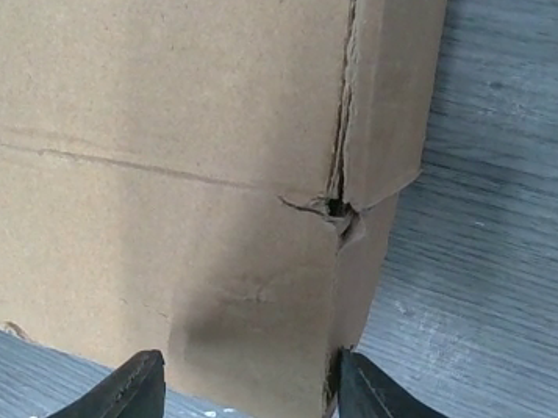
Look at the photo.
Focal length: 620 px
How far away from the viewer does the rough-edged brown paper box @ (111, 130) sit? Use a full sentence. -> The camera is separated from the rough-edged brown paper box by 14.0 cm.
Lateral offset direction of the rough-edged brown paper box relative to the TCP: left or right? Use a full sentence. -> The rough-edged brown paper box is positioned to the gripper's left.
